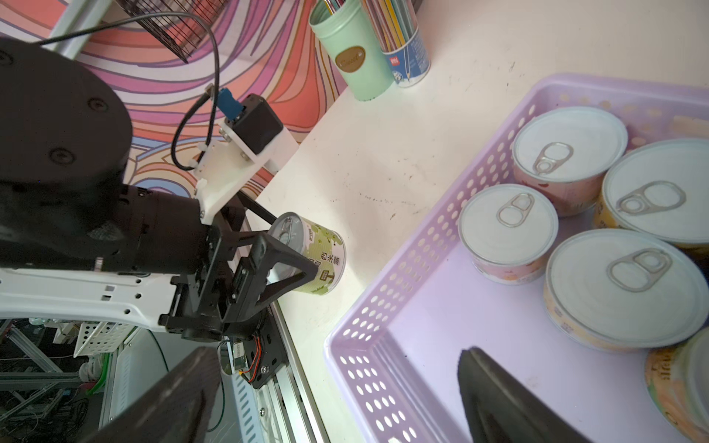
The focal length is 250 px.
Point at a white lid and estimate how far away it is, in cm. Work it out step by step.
Position in the image: (503, 206)
Edges: (508, 184), (508, 264)
Size in the image = 264 - 184 = 80 px
Real size: about 7.3 cm
Distance = focal length * real size / size in the image = 250 * 7.3 / 80 = 22.8 cm
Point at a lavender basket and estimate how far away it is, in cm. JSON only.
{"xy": [432, 309], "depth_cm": 28.9}
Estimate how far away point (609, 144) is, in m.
0.205
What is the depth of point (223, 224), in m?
0.184
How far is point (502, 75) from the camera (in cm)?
36.0
